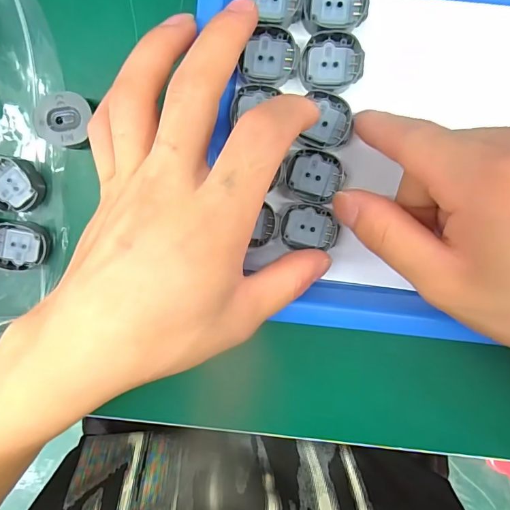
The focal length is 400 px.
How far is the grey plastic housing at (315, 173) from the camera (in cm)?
19.7
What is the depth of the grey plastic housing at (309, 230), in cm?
20.1
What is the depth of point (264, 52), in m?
0.187
